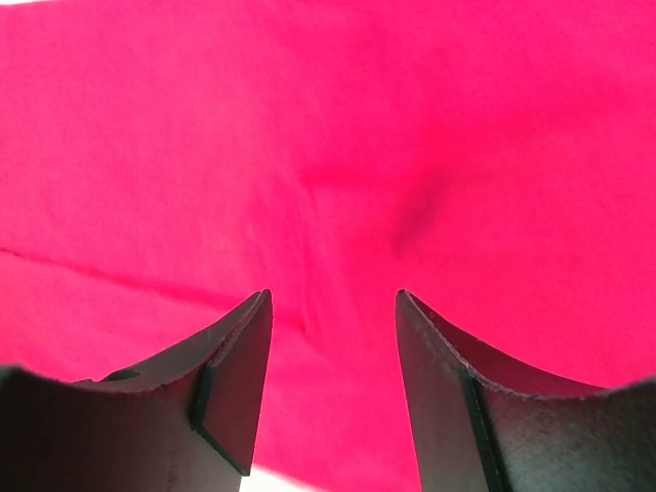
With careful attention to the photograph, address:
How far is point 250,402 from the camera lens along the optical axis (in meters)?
0.112

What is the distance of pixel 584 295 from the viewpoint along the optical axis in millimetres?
185

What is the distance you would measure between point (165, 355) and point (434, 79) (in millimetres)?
165

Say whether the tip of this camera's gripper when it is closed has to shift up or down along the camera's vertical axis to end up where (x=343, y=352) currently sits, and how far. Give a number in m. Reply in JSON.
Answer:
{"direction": "down", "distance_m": 0.042}

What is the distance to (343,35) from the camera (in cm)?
19.7

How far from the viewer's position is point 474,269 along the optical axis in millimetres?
203

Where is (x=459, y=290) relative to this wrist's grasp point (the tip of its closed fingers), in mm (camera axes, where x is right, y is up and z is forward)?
(65, -2, 58)

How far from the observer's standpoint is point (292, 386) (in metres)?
0.262

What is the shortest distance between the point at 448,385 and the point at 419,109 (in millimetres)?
149

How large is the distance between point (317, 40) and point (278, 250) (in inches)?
4.60

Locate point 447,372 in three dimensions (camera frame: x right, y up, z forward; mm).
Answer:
(22, -24, 81)

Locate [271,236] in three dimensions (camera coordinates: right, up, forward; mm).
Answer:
(-39, 10, 244)

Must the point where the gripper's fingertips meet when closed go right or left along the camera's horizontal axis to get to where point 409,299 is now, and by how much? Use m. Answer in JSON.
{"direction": "right", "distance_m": 0.025}

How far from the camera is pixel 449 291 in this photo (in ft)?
0.689

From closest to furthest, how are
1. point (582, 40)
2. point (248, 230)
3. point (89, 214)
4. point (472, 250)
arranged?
point (582, 40)
point (472, 250)
point (248, 230)
point (89, 214)

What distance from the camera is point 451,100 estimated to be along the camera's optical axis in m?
0.186

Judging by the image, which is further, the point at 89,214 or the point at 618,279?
the point at 89,214

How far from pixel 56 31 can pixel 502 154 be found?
29.8 cm

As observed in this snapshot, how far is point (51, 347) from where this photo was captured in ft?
1.183

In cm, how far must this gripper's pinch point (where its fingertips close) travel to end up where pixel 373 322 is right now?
8.7

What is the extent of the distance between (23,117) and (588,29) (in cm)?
37.0

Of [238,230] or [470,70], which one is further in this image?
[238,230]

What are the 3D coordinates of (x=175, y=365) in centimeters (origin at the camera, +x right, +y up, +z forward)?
(-3.2, -2.3, 8.0)

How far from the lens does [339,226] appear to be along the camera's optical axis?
0.738 ft

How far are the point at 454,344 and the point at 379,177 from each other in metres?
0.131

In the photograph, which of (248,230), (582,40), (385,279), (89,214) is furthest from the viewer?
(89,214)

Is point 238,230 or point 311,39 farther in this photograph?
point 238,230
